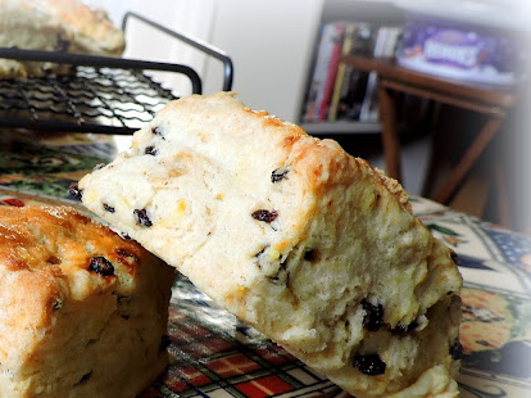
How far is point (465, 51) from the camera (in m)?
0.912
